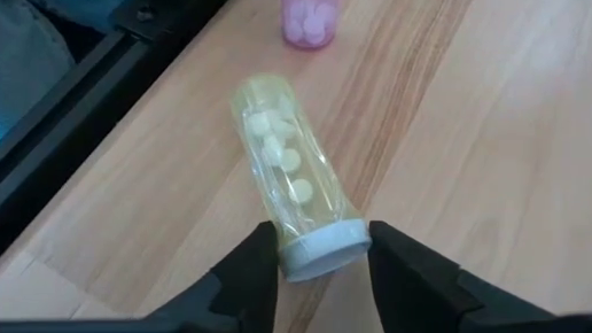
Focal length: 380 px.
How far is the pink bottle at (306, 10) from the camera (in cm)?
14.2
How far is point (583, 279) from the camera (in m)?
0.12
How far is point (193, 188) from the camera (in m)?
0.13
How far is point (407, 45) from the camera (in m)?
0.16
